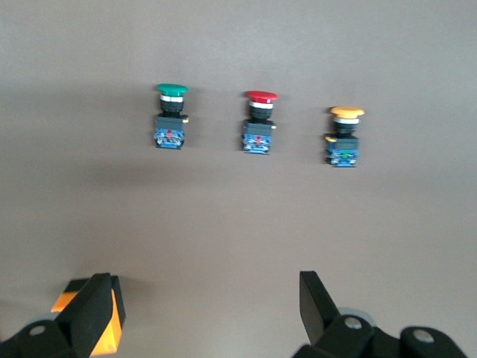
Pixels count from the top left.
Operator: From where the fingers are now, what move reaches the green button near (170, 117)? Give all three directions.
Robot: Left 5.5 cm, then up 8.6 cm, then forward 23.9 cm
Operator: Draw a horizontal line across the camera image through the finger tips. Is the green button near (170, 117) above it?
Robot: Yes
